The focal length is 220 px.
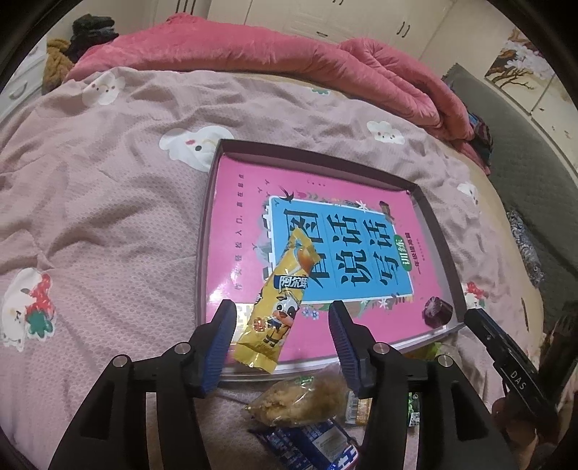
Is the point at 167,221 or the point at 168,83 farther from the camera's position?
the point at 168,83

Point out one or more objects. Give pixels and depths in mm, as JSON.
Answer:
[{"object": "pink bedspread", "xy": [108, 217], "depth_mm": 153}, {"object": "yellow snack stick", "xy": [278, 307], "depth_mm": 143}, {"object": "tray", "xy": [213, 203], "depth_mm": 201}]

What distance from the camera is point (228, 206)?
0.21 metres

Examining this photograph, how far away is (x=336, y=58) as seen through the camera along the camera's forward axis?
45.8 centimetres

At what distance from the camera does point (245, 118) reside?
0.866 ft

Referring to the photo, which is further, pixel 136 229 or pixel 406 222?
pixel 406 222

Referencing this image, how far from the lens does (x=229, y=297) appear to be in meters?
0.17

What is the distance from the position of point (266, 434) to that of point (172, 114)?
0.36 metres

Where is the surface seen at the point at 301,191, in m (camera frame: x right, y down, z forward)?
(0.019, -0.064, 0.249)

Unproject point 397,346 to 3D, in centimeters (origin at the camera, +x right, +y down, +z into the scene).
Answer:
(11.2, 9.8, 18.3)

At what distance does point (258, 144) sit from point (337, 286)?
172mm

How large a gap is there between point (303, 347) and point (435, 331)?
0.17 meters

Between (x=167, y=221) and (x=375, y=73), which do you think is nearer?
(x=167, y=221)

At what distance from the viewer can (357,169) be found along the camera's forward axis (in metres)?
0.27

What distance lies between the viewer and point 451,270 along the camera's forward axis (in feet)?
0.79

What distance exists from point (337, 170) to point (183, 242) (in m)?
0.21

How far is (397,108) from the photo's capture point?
1.875 feet

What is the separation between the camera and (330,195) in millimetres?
259
